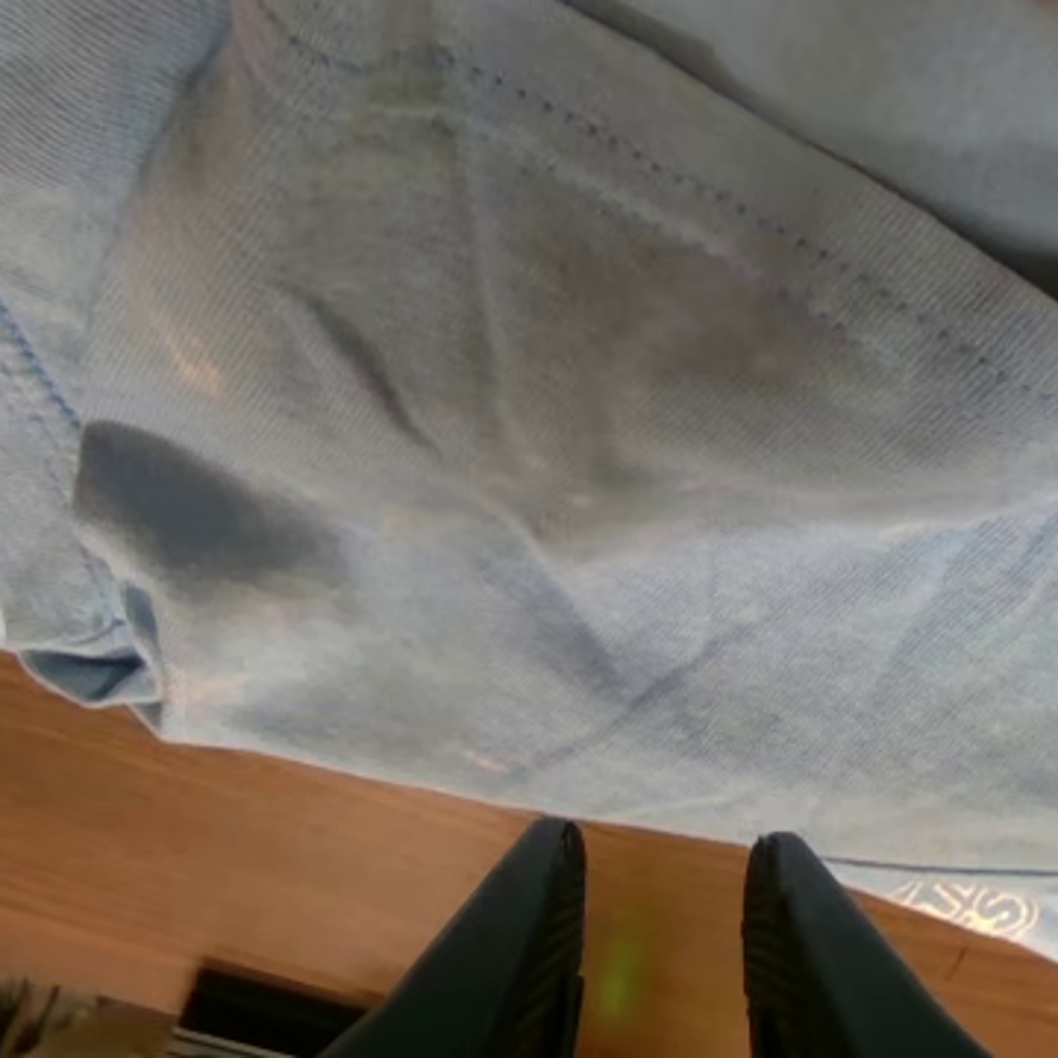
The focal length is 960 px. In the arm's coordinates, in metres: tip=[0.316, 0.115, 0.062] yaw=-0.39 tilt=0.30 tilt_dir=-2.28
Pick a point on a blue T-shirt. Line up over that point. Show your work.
Blue T-shirt: pixel (697, 442)
Going straight down, the gripper lands at: (710, 449)
Gap right in the image ≈ 0.000 m
Gap up in the image ≈ 0.014 m
Image right, in the arm's axes = (cos(yaw), sin(yaw)) = (cos(-0.39), sin(-0.39)) = (0.925, -0.380)
Image up, in the arm's axes = (-sin(yaw), cos(yaw)) = (0.380, 0.925)
Move = gap right × image right + gap up × image up = 0.000 × (0.925, -0.380) + 0.014 × (0.380, 0.925) = (0.005, 0.013) m
New position = tip + move = (0.316, 0.115) + (0.005, 0.013) = (0.321, 0.128) m
Length of the move = √(0.005² + 0.013²) = 0.014 m
Lined up before moving (within 0.02 m)? 0.014 < 0.02, so yes
